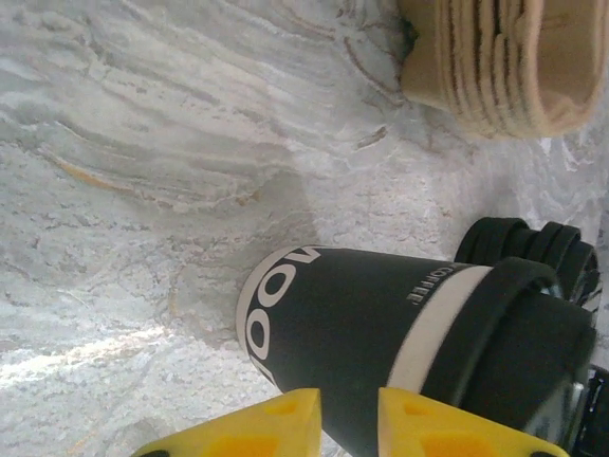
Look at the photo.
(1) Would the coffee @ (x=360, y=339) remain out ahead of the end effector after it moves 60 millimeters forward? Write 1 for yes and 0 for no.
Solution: 0
